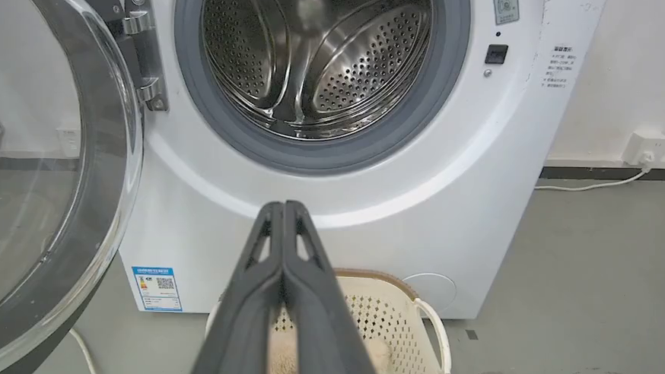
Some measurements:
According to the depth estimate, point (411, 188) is 544 mm from the camera.
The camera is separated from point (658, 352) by 696 mm.
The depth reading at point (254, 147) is 503 mm.
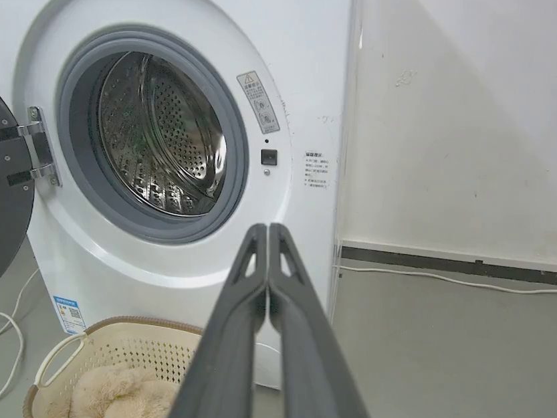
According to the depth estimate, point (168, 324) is 619 mm from the camera.
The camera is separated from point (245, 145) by 467 mm.
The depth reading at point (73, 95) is 507 mm.
